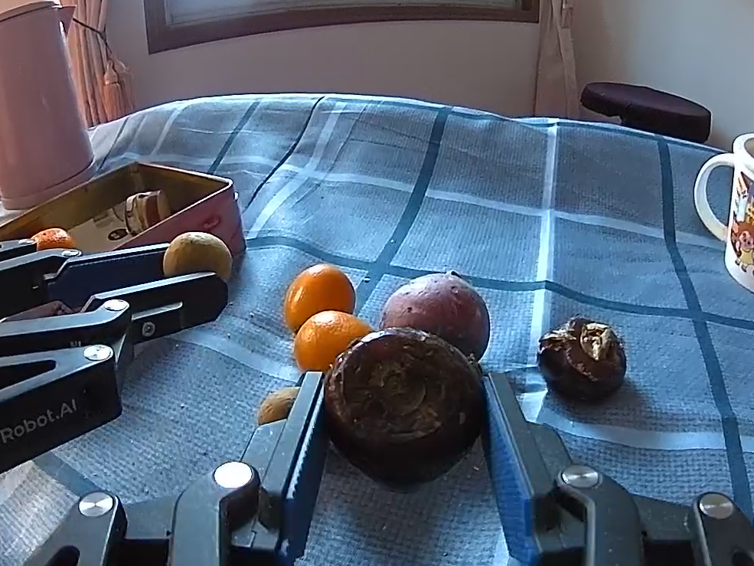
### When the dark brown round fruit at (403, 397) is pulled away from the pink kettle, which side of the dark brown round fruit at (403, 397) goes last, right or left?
left

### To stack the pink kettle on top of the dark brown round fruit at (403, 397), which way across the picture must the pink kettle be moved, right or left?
right

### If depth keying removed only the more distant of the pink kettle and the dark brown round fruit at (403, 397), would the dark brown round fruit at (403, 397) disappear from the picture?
no

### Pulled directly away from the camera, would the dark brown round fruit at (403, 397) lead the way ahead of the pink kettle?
no

